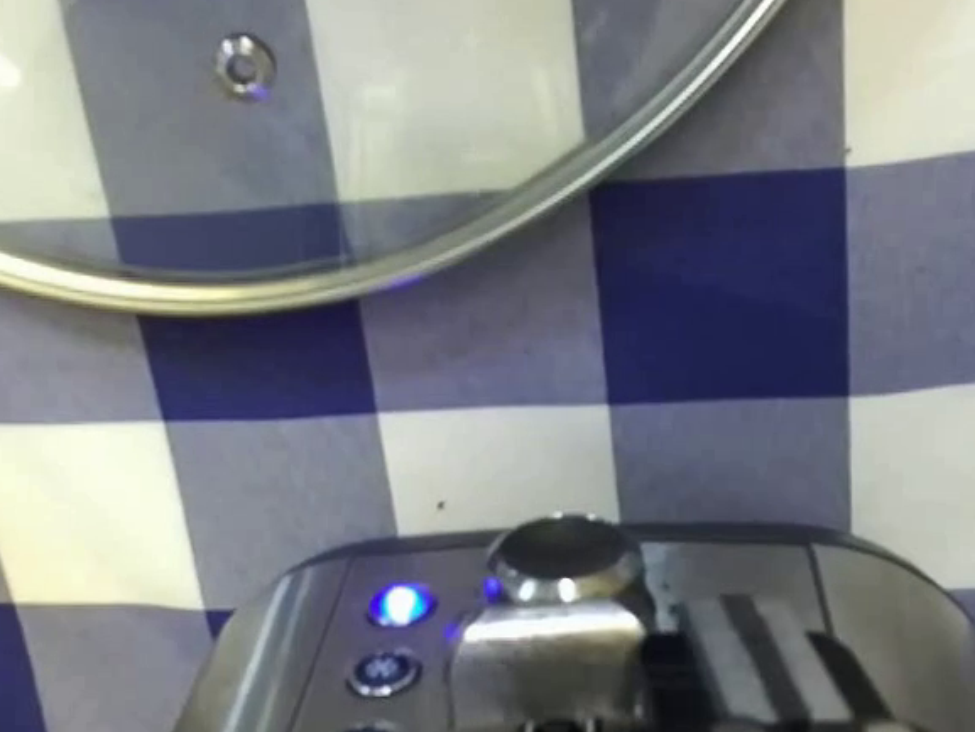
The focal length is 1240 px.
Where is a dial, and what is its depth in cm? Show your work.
Position in the image: (566, 558)
Edge pixels: (488, 563), (638, 553)
Span in the image = √((638 − 488)² + (563 − 553)²) = 150 px
Real span ≈ 2.3 cm
Depth = focal length × real span ÷ span in the image = 1240 × 2.3 ÷ 150 = 19.0 cm
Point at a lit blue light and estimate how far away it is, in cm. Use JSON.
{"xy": [403, 606], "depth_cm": 21.1}
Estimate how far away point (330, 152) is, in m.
0.217
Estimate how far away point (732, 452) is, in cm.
23.1
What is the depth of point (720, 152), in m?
0.210
